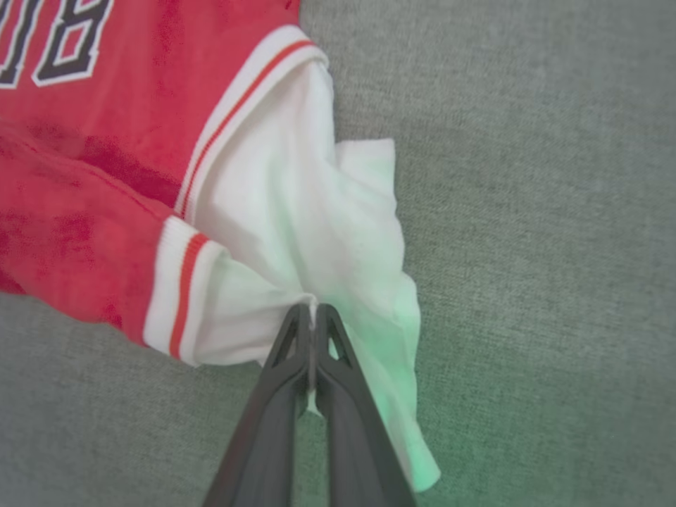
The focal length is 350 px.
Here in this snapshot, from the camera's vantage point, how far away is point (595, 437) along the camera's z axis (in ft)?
0.37

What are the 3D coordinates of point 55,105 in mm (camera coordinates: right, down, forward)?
(-111, -59, 130)

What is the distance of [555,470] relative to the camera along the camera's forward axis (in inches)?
4.43

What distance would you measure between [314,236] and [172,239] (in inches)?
1.72

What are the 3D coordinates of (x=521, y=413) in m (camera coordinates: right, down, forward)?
(0.061, 0.053, 0.115)

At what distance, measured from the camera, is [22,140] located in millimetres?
110

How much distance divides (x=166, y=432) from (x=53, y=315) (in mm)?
61

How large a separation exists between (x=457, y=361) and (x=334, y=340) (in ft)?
0.16

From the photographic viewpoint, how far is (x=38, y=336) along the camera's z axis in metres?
0.12

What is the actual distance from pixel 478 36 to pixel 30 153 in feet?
0.53

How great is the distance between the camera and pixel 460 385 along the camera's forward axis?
0.12 m

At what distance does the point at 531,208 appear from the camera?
0.12 m

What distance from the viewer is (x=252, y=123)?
12.0 cm

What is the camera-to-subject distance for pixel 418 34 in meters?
0.14

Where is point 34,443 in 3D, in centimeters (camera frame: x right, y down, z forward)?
(-11.3, 7.0, 11.2)

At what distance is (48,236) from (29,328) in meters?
0.04

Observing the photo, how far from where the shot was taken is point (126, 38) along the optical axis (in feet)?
0.43

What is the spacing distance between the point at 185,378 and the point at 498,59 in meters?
0.16
